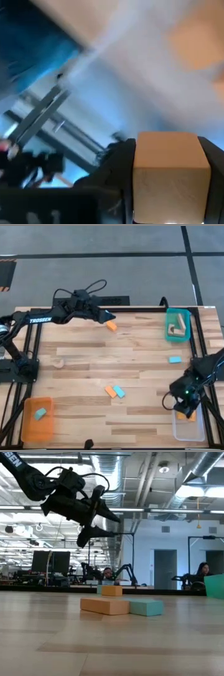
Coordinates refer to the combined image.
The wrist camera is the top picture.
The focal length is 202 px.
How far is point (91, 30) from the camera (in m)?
0.211
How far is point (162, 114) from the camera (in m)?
0.262
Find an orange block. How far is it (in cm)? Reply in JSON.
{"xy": [170, 176], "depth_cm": 7.2}
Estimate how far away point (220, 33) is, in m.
0.130
